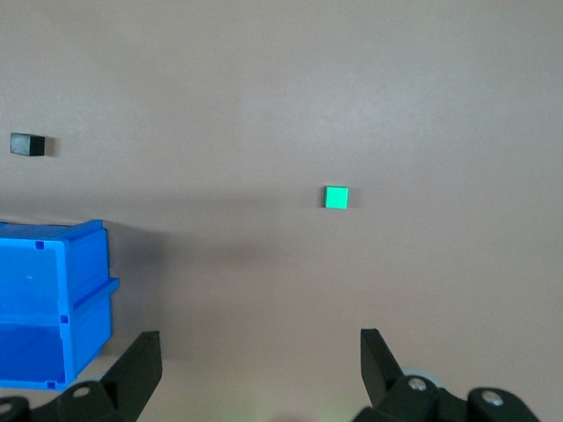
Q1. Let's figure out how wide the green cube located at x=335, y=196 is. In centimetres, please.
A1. Measured across, the green cube located at x=335, y=196 comes to 3.9 cm.

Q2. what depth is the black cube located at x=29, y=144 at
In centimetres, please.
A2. Relative to the camera, the black cube located at x=29, y=144 sits at a depth of 59.1 cm.

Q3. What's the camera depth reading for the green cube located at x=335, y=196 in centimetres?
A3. The distance from the camera to the green cube located at x=335, y=196 is 58.2 cm.

